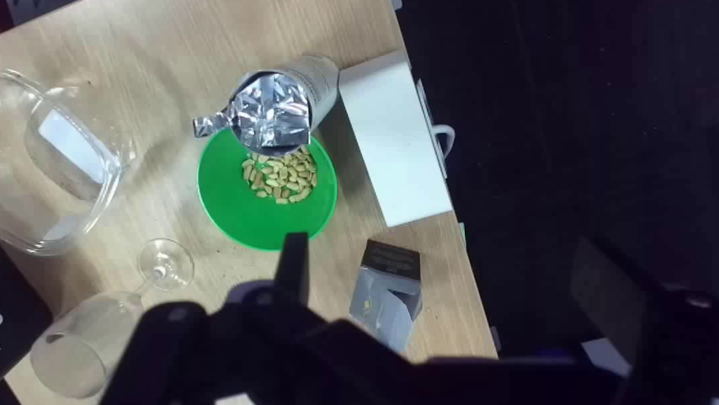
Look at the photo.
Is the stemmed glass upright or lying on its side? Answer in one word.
Lying

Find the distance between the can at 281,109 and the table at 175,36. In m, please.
Just about 0.265 metres.

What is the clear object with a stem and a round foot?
A wine glass

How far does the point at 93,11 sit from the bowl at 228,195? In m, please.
It's about 0.256 metres.

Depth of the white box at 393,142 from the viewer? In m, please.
It's about 0.524 metres away.

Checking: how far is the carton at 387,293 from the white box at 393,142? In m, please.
Roughly 0.161 metres.

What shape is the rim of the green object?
The rim of the green object is round.

